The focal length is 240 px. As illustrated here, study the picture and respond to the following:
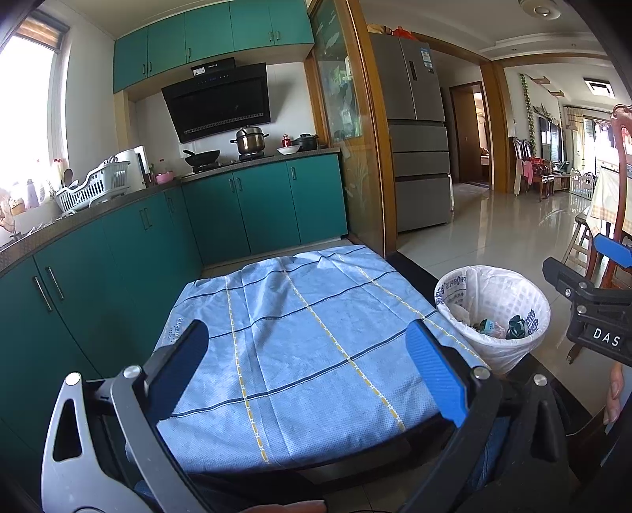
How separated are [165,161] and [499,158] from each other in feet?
15.811

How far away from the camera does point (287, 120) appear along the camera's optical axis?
2113 mm

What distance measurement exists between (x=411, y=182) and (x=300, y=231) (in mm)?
1033

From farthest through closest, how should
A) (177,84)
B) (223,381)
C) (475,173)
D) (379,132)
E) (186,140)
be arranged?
(475,173), (186,140), (177,84), (379,132), (223,381)

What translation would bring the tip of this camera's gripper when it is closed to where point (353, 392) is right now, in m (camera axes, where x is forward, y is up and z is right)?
(0.142, -0.144, 0.060)

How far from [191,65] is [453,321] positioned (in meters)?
2.375

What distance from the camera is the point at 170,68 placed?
4.336 feet

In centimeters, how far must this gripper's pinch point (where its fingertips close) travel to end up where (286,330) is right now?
30.3

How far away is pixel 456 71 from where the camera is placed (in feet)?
9.684

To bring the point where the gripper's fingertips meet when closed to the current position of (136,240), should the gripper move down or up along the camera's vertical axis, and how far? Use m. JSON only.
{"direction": "up", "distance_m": 0.095}

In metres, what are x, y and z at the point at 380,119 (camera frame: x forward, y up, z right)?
(1.202, 0.773, 0.423)

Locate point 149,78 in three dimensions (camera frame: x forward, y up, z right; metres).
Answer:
(1.325, 1.497, -1.347)

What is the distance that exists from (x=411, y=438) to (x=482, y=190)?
14.954ft

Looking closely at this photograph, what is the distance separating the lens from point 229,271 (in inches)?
71.92

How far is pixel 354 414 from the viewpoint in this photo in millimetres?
241

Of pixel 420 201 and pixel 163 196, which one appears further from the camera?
pixel 420 201

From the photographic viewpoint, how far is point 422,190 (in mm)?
1894

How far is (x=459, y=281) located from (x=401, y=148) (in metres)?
1.589

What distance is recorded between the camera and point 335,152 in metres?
1.821

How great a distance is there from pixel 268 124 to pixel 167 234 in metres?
1.473

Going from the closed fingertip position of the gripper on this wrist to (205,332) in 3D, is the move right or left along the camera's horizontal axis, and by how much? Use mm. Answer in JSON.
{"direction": "left", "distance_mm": 49}

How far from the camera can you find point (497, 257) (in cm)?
139.1

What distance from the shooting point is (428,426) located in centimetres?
21.6

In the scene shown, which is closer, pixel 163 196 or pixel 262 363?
pixel 262 363

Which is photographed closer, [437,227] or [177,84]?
[177,84]

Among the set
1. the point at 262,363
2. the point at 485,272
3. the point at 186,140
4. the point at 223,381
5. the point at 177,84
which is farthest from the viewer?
the point at 186,140

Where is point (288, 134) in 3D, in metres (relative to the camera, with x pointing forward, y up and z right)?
(2.161, 1.160, -0.181)
